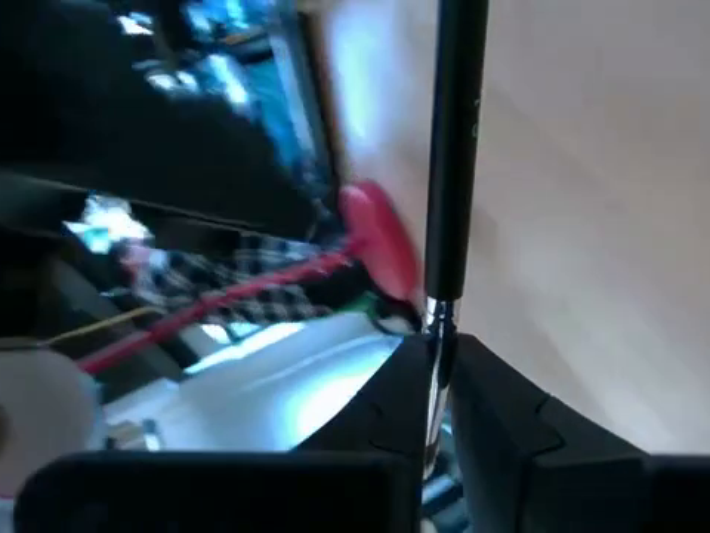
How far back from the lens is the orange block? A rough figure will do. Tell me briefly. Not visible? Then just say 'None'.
None

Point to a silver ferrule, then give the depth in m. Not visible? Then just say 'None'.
(435, 344), 0.10 m

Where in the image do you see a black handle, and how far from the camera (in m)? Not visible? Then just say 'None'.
(454, 148), 0.08 m

